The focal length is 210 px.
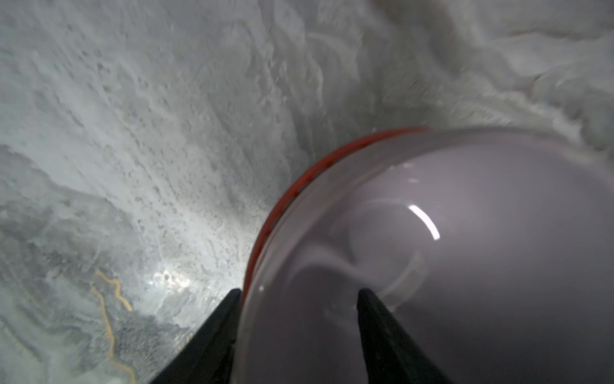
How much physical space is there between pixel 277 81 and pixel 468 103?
12.2 cm

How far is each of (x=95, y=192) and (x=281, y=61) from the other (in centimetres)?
12.0

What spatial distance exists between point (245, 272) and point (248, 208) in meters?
0.037

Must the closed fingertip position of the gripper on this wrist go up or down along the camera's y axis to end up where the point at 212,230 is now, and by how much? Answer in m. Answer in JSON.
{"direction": "up", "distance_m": 0.024}

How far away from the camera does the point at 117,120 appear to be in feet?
0.369

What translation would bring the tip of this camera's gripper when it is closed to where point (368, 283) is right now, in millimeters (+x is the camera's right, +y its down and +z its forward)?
(36, 0, 20)

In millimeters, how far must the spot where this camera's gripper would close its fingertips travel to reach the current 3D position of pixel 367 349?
30

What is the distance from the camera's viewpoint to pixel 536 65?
14.2 cm

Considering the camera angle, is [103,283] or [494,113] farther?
[494,113]

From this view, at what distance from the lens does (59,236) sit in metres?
0.115

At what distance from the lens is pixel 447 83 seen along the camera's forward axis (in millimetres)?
134

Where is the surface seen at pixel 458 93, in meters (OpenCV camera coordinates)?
(0.099, -0.051, 0.136)

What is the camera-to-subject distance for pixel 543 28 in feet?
0.457

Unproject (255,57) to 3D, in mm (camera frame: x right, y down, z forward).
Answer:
(-26, -63, 118)

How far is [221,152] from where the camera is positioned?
4.77 inches

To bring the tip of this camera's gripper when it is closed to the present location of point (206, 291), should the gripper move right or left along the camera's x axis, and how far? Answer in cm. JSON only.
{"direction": "left", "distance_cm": 5.7}

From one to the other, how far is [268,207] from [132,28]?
0.361ft

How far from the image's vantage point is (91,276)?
12.0 centimetres

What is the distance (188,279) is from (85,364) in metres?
0.074

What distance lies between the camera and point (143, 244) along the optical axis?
0.122 metres

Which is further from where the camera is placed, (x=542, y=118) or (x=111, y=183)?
(x=542, y=118)

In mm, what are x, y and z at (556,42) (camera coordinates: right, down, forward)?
(168, -85, 142)

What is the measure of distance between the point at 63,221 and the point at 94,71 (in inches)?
2.98

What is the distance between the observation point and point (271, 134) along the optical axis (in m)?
0.124

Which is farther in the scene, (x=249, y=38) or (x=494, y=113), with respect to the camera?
(x=494, y=113)
